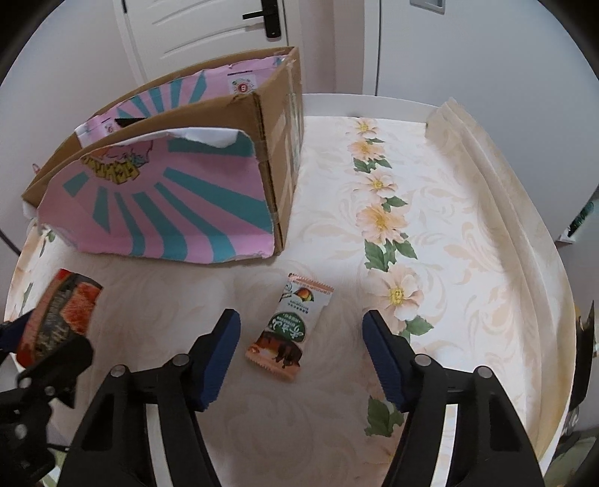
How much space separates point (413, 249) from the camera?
14.3 centimetres

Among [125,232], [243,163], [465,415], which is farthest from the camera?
[125,232]

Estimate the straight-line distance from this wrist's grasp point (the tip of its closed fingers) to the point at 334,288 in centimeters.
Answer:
2.6

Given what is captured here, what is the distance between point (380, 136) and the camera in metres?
0.221

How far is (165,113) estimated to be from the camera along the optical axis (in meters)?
0.066

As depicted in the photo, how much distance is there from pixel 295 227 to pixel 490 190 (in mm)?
165

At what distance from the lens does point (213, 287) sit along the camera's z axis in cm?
13.8

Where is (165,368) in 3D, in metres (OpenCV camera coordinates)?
(-0.049, 0.041, 0.066)

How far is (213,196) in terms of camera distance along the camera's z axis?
0.338 ft

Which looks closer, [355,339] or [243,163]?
[243,163]

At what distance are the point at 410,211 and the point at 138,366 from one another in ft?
0.735

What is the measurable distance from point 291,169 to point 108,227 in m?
0.150

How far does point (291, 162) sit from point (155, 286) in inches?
5.08

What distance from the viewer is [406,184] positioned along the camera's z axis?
177 millimetres

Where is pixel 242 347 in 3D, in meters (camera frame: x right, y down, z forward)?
(-0.032, 0.050, 0.118)

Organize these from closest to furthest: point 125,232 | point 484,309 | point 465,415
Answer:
point 465,415 → point 484,309 → point 125,232

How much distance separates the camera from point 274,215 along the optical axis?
11.6 centimetres

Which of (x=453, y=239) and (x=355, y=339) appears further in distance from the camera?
(x=453, y=239)

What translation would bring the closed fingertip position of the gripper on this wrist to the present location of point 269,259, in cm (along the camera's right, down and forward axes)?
(-2.0, -3.5, 1.7)

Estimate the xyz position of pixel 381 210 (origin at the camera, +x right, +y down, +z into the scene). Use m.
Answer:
(0.061, -0.034, 0.163)

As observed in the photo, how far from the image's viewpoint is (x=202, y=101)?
0.065 meters

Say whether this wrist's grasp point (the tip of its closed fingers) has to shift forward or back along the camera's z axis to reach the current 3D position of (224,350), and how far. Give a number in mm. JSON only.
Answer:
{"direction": "back", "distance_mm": 39}

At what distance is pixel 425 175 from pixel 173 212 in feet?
0.684

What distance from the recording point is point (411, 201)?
166mm

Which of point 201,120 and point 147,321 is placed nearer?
point 201,120

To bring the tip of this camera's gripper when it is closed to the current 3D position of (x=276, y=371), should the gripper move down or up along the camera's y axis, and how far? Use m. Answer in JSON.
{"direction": "down", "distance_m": 0.022}

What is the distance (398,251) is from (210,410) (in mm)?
150
